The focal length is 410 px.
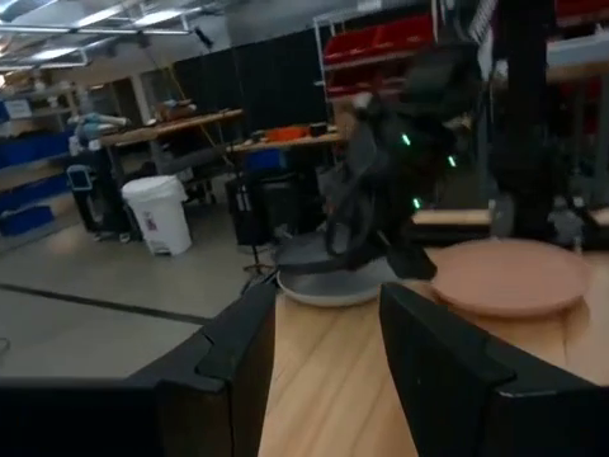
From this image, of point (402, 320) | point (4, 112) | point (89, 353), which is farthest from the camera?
point (4, 112)

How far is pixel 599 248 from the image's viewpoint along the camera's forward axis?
0.628 meters

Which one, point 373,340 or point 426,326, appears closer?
point 426,326

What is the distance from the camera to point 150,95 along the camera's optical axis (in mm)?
4880

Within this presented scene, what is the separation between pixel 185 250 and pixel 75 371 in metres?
1.659

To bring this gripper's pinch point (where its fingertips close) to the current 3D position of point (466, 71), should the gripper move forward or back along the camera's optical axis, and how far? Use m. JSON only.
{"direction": "forward", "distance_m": 0.327}

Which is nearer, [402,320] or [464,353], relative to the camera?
[464,353]

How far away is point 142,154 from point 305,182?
1.658 meters

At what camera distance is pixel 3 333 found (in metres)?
2.878

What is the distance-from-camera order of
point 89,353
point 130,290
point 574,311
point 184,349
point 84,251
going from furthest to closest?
point 84,251
point 130,290
point 89,353
point 574,311
point 184,349

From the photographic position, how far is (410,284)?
0.622 meters

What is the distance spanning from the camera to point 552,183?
60.9cm

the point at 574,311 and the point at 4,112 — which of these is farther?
the point at 4,112

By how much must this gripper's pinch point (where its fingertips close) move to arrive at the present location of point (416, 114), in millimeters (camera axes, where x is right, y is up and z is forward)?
(109, 139, 324)

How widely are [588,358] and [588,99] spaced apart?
3.159 m

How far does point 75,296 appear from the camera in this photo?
10.708 ft

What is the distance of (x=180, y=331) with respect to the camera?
8.262 ft

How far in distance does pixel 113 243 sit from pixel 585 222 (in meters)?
4.534

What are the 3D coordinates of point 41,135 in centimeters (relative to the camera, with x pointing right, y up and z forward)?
(-324.2, 114.8, 498.2)

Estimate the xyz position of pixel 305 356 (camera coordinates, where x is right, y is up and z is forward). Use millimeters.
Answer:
(1, -156, 501)

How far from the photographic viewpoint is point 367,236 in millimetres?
459

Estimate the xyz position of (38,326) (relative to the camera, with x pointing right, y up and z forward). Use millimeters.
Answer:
(-1903, -705, 2880)

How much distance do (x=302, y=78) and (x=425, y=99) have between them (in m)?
3.837

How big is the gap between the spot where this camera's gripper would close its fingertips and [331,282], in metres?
0.536

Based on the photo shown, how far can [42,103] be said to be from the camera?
16.678ft

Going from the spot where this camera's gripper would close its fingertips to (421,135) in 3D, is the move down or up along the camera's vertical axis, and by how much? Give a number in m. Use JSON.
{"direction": "up", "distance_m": 0.115}

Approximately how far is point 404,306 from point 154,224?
12.525 ft
